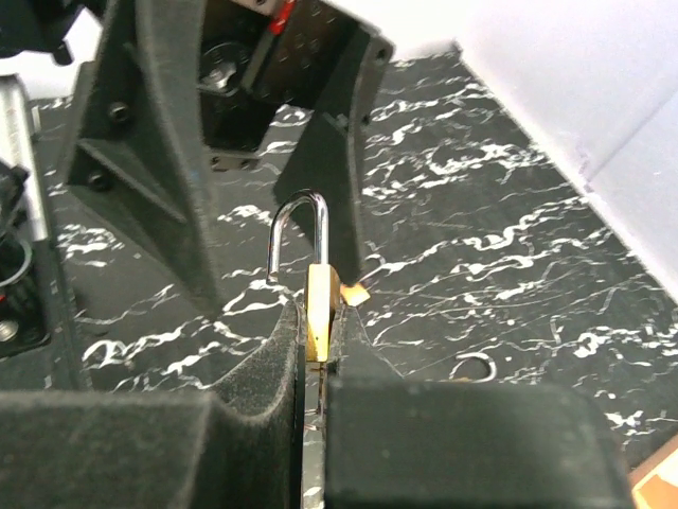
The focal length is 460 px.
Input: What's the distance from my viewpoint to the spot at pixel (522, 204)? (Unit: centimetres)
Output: 66.6
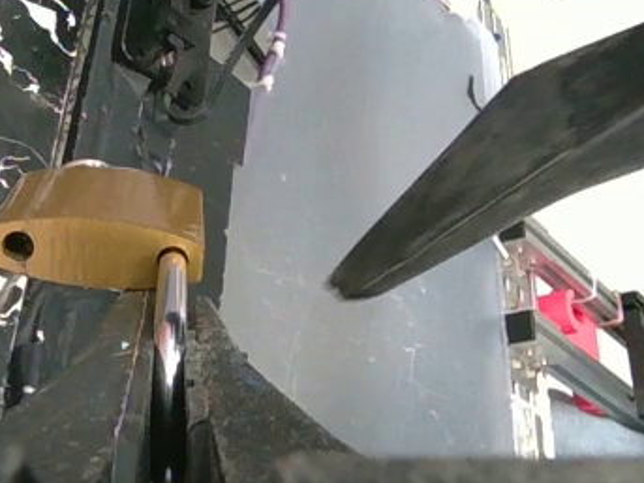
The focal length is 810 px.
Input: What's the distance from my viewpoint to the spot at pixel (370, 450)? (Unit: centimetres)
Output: 56.9
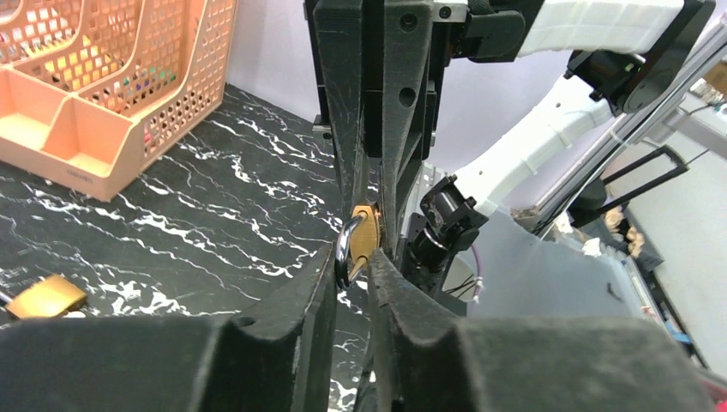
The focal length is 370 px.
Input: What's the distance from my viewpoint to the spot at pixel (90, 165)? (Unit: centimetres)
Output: 48.8
